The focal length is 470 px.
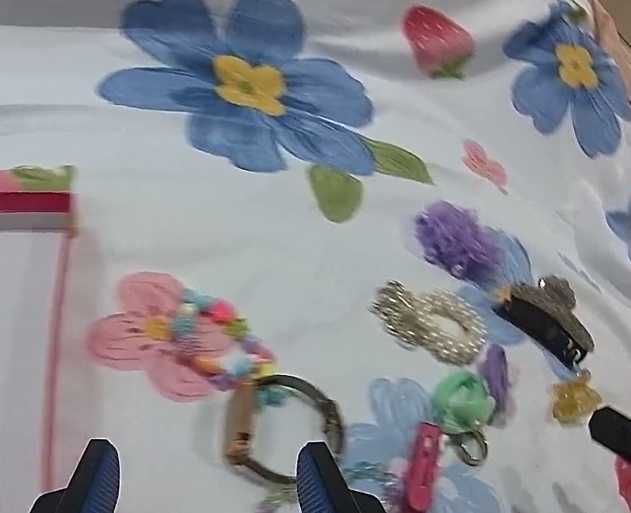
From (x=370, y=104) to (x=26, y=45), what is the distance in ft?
1.197

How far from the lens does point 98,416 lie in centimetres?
18.8

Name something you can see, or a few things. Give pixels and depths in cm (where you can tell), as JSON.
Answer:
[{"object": "bronze bangle", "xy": [330, 415]}, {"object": "beaded bracelet", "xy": [222, 329]}, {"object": "red-rimmed white tray", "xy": [51, 322], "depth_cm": 21.4}, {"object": "black glitter clip", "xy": [546, 318], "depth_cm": 35.6}, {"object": "purple pompom", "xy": [454, 242], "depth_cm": 37.7}]

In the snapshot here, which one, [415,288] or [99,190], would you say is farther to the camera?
[415,288]

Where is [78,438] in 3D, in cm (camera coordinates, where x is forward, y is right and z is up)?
(17.7, -10.3, -7.9)

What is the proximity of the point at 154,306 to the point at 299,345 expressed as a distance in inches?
3.31

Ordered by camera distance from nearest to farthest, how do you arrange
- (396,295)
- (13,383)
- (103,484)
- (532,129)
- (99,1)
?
(103,484)
(13,383)
(396,295)
(99,1)
(532,129)

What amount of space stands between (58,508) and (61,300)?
16.9 centimetres

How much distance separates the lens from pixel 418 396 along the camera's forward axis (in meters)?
0.269

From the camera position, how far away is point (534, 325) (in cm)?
36.3

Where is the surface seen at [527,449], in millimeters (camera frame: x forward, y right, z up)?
(275, 149, -119)

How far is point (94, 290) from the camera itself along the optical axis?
239 millimetres

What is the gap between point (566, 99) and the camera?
0.620m

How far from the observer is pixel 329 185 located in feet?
1.249

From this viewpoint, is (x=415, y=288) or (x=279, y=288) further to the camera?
(x=415, y=288)

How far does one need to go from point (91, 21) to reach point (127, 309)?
0.314 meters

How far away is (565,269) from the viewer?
1.567 ft

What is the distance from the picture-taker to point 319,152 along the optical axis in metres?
0.429
